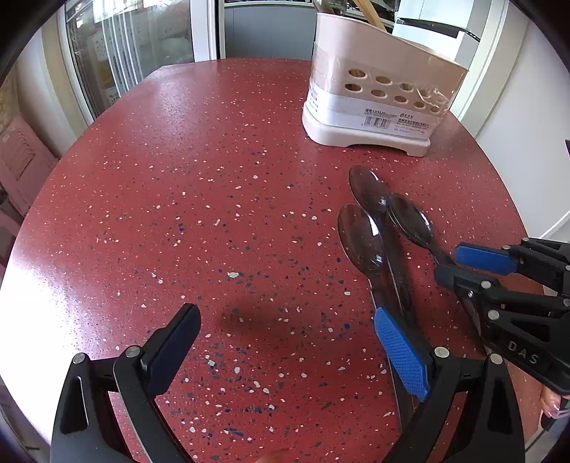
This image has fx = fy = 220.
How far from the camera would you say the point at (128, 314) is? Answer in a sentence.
From the lens, the point at (128, 314) is about 4.4 inches away.
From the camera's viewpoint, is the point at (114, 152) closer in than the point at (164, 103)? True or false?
true
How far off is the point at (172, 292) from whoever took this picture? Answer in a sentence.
Relative to the camera, the point at (172, 292) sits at a depth of 4.9 inches.
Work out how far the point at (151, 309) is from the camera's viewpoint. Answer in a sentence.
In camera coordinates, the point at (151, 309) has a depth of 4.6 inches.
